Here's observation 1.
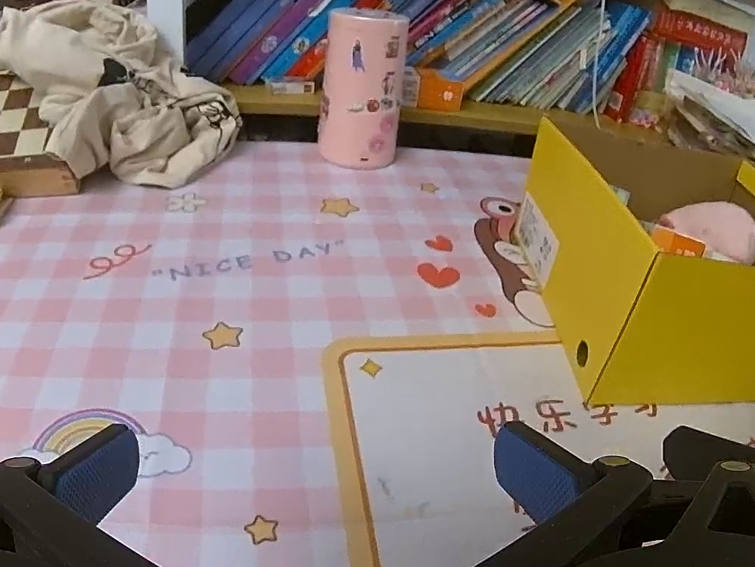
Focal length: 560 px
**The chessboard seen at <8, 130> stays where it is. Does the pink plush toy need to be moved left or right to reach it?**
Left.

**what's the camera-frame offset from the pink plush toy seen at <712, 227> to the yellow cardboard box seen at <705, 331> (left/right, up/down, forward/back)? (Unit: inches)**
4.3in left / 3.3in down / 4.6in back.

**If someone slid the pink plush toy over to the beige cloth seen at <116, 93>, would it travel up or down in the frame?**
Up.

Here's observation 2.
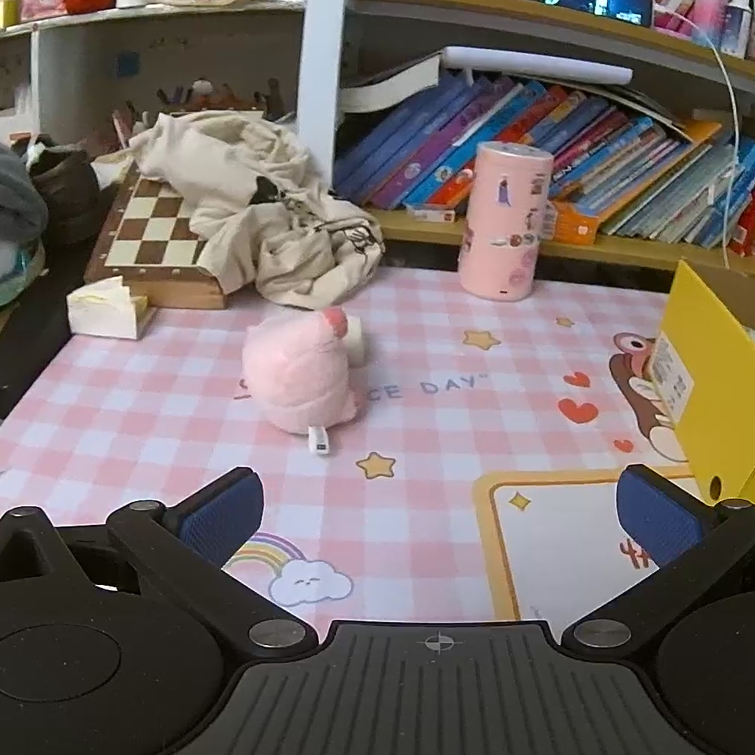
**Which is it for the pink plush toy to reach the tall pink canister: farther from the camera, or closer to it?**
Farther.

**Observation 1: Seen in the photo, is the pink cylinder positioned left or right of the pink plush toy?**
Left.

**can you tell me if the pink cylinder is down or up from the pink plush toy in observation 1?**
Up.

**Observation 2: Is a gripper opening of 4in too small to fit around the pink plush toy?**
No.

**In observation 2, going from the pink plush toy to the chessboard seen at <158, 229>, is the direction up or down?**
Up.

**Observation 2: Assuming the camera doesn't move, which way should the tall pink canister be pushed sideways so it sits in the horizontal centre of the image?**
Left.

